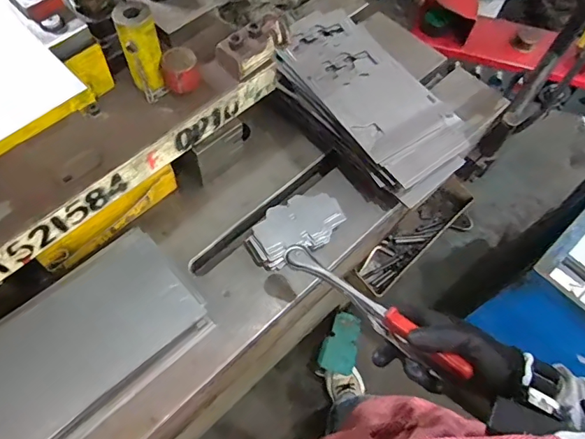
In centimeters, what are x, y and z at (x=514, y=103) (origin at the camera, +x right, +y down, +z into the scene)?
(36.1, -18.9, 75.2)

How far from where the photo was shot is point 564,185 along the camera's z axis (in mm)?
1964

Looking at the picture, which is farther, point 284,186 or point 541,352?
point 541,352

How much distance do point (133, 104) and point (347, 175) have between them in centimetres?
30.6

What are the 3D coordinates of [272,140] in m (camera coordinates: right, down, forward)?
(-0.031, -0.122, 0.701)

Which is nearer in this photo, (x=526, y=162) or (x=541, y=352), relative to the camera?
(x=541, y=352)

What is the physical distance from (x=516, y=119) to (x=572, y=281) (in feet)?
2.765

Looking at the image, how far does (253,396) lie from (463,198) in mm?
813

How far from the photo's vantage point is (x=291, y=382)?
4.424 ft

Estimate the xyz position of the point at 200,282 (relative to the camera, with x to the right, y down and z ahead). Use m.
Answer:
(-0.116, 0.080, 0.571)

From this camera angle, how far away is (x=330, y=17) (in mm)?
719

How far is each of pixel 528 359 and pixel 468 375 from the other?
0.204 ft

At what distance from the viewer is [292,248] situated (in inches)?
20.19

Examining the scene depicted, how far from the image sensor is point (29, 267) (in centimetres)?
56.7

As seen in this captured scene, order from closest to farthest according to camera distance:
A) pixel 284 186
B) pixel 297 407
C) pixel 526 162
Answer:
pixel 284 186
pixel 297 407
pixel 526 162

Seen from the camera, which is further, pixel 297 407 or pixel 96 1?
pixel 297 407

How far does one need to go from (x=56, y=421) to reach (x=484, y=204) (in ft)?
6.406

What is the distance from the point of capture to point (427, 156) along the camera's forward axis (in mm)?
633

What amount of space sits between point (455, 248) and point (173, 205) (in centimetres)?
150.4

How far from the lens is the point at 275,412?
4.356 ft

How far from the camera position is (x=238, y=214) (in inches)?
24.72

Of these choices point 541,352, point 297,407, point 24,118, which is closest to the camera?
point 24,118

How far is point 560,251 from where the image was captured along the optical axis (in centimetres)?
102.0
